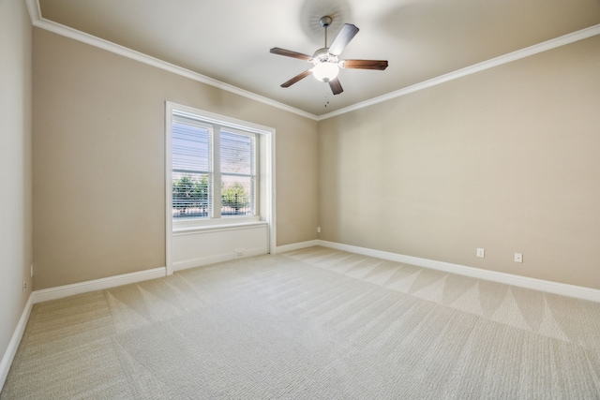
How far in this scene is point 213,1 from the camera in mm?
2195

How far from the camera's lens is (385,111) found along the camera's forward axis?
4227 mm

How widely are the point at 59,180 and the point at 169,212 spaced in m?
1.14

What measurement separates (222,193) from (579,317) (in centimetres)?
460

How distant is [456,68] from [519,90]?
0.82 meters

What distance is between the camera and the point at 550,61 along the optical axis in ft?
9.08

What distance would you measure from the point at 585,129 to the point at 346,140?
10.4ft

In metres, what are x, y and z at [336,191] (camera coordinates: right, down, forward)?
(0.77, -0.18, 5.06)

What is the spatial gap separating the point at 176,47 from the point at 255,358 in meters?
3.41

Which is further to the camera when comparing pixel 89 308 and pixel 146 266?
pixel 146 266

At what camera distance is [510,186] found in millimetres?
3025

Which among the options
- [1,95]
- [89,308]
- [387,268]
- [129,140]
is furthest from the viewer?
[387,268]

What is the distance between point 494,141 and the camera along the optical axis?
124 inches

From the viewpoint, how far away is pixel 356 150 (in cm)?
468

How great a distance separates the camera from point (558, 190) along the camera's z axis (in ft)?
8.95

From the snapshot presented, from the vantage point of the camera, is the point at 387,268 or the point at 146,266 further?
the point at 387,268

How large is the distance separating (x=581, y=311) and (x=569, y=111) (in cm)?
213

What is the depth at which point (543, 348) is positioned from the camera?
5.77 feet

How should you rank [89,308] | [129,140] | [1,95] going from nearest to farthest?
1. [1,95]
2. [89,308]
3. [129,140]

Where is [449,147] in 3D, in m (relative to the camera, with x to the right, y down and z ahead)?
(2.23, -0.78, 3.54)

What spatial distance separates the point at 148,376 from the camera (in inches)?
58.5

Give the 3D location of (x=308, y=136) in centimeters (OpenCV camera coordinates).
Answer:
(20, -140, 521)

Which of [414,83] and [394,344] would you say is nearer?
[394,344]
